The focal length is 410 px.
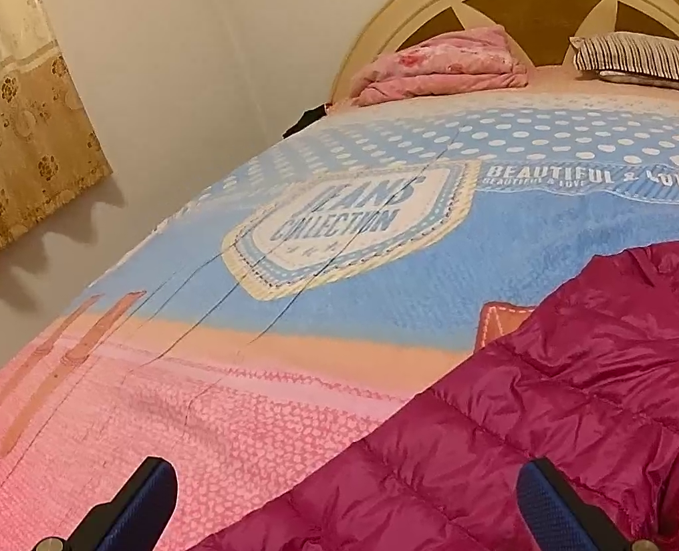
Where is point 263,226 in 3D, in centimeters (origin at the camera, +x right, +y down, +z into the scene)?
(-10.2, -6.8, 55.2)

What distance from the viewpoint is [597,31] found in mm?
1111

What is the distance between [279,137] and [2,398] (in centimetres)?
194.1

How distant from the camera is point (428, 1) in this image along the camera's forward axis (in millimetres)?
1374

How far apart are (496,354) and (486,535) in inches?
4.01

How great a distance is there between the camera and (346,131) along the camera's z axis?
955 millimetres

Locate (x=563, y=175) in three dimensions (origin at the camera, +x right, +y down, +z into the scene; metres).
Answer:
(0.274, -0.134, 0.448)

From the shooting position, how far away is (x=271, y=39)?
1800 mm

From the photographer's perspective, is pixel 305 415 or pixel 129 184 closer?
pixel 305 415

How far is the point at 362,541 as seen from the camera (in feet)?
0.502

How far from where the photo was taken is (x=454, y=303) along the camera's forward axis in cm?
29.9

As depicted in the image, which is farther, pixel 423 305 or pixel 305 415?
pixel 423 305

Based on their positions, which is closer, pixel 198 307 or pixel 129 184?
pixel 198 307

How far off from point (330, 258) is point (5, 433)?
424 mm

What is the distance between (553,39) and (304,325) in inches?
61.76

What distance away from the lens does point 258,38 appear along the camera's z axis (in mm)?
1822

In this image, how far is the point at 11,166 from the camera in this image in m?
0.995

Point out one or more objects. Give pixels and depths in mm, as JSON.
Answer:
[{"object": "pink-and-blue bedspread", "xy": [274, 296], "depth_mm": 385}]
